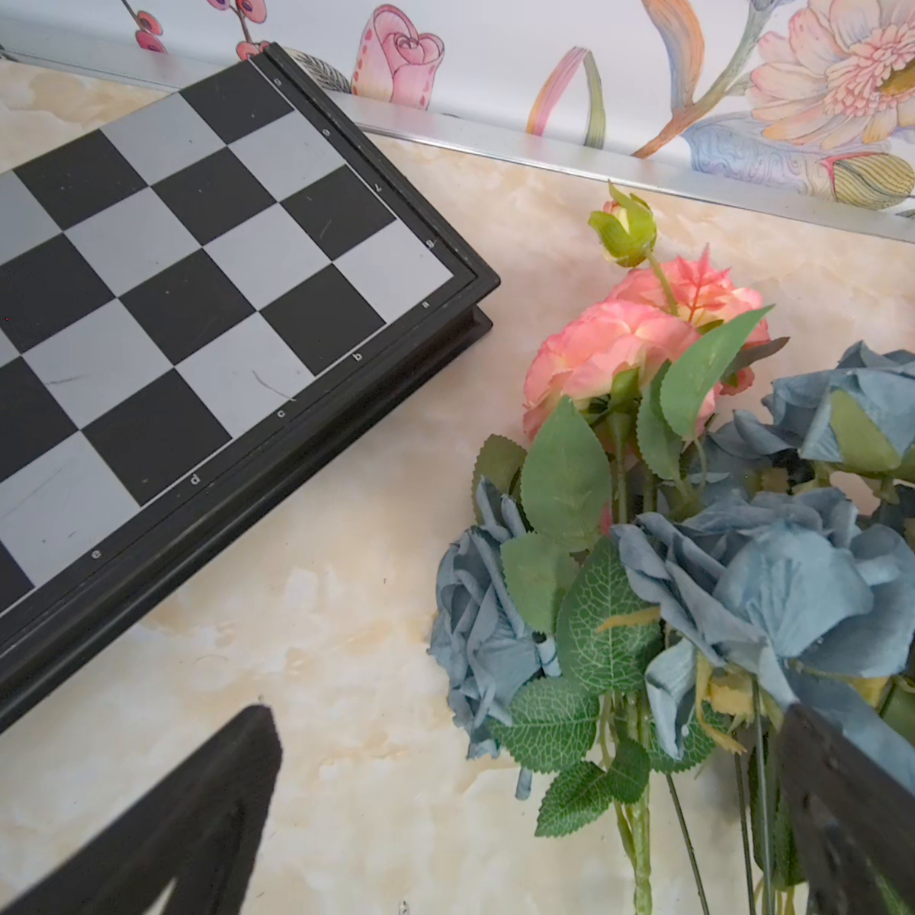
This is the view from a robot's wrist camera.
whats the distance to the chessboard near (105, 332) from the gripper fingers
Answer:
204 mm
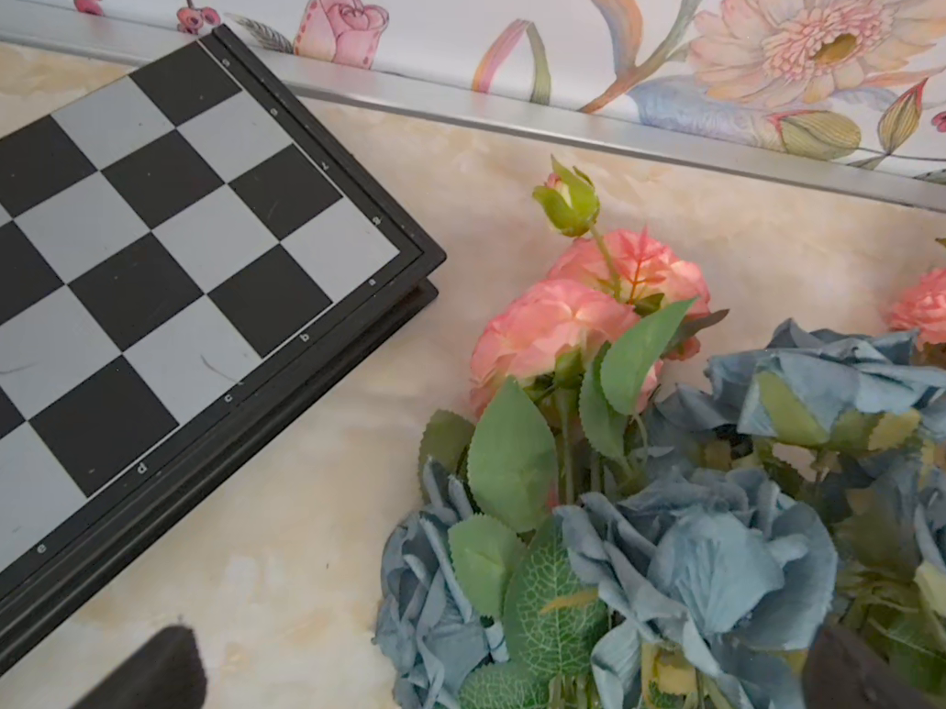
whats the distance to the chessboard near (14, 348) from the gripper fingers
Answer:
224 mm
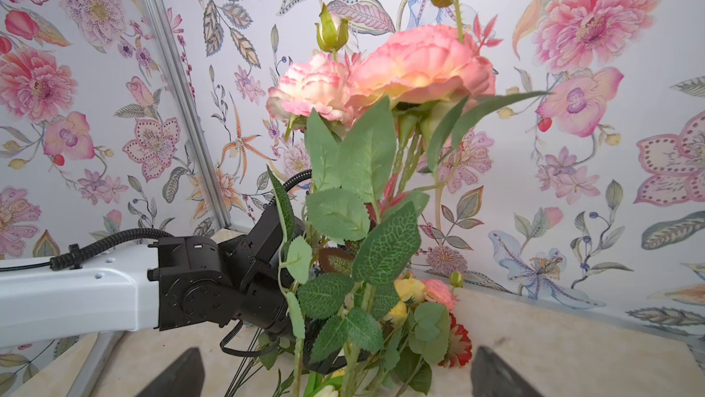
whats the distance to the upright pink flowers near (420, 63) from the gripper fingers
Answer:
137 mm
